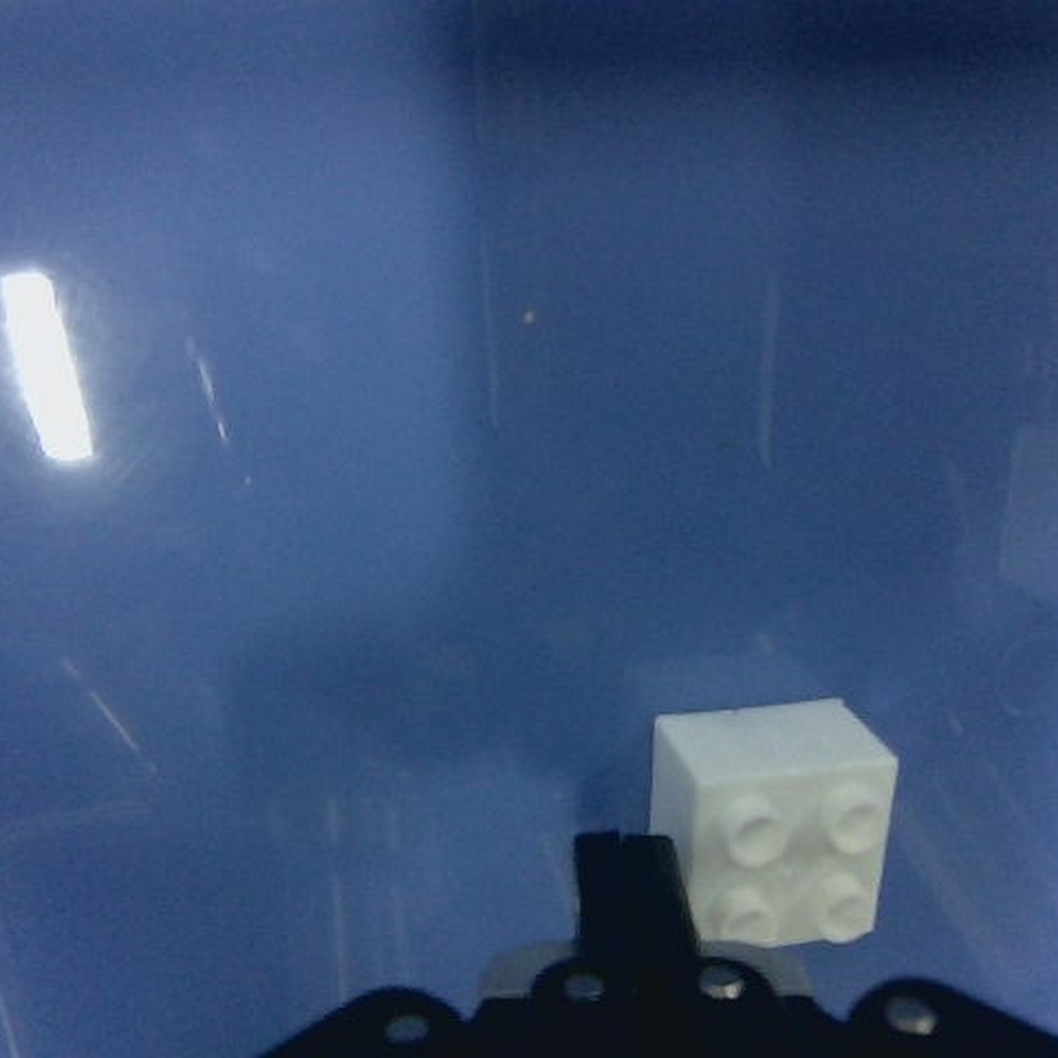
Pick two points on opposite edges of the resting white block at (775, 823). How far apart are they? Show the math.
True size ~ 3.6 cm
Edges: (651, 823), (889, 823)
Size in the image = 889 - 651 = 238 px
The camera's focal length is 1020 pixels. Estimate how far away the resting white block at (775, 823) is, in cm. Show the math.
Distance = focal length * true size / size in the image = 1020 * 3.6 / 238 = 15.4 cm
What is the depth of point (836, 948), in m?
0.19
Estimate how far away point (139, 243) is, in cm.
12.7
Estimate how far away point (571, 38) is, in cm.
12.9
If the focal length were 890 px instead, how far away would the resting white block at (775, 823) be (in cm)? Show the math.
Distance = focal length * true size / size in the image = 890 * 3.6 / 238 = 13.5 cm
